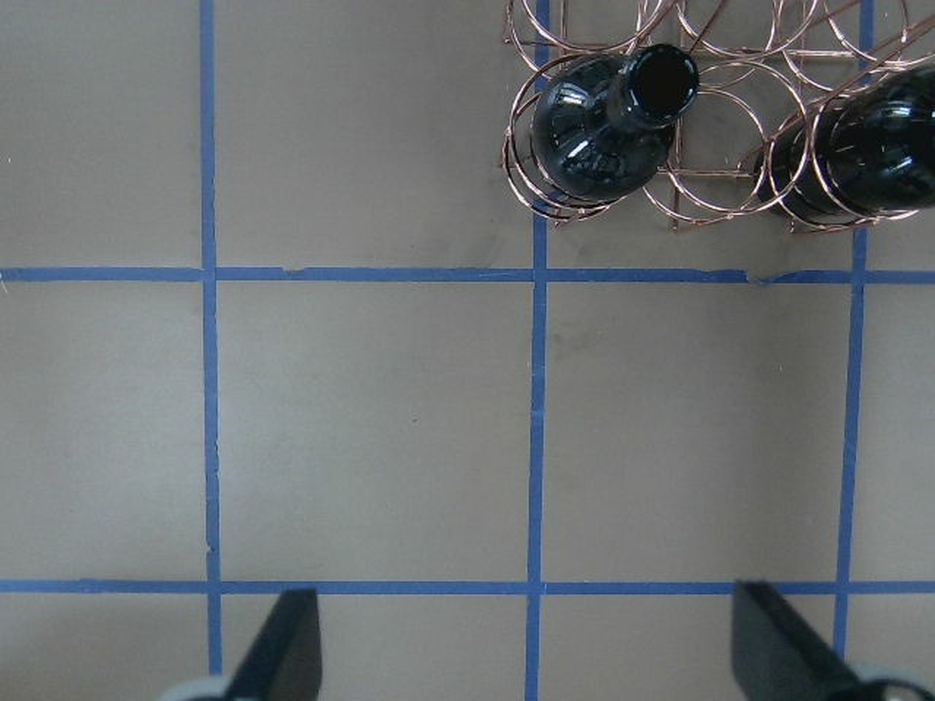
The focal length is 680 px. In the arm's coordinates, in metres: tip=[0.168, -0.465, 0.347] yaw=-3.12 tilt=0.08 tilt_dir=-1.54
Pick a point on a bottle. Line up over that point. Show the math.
Bottle: pixel (602, 135)
Spot straight below the gripper: (489, 420)
Gap right in the picture ≈ 0.049 m
Gap up in the picture ≈ 0.155 m
Picture right, in the arm's axes = (cos(yaw), sin(yaw)) = (cos(-3.12), sin(-3.12)) = (-1.000, -0.022)
Picture up, in the arm's axes = (-sin(yaw), cos(yaw)) = (0.022, -1.000)
Move = gap right × picture right + gap up × picture up = 0.049 × (-1.000, -0.022) + 0.155 × (0.022, -1.000) = (-0.046, -0.156) m
Target = tip + move = (0.168, -0.465) + (-0.046, -0.156) = (0.122, -0.621) m
Length of the move = √((-0.046)² + (-0.156)²) = 0.163 m
Lined up to begin with (within 0.02 m)? 0.163 ≥ 0.02, so no
